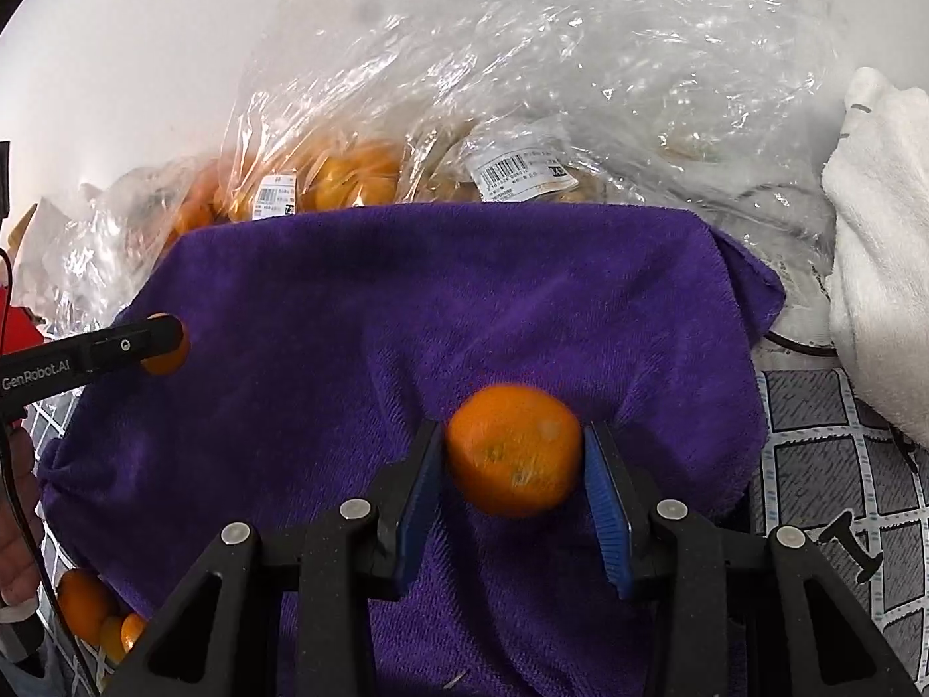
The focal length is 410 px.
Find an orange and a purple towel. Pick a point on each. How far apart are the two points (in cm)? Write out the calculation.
Orange: pixel (513, 443), depth ≈ 10.1 cm
Purple towel: pixel (333, 329), depth ≈ 18.5 cm
Difference across the image ≈ 9.1 cm
Depth difference = 18.5 - 10.1 = 8.4 cm
Total distance = √(difference across the image² + depth difference²) = √(9.1² + 8.4²) = 12.4 cm
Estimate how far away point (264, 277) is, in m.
0.206
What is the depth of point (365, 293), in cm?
19.5
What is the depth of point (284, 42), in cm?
21.5
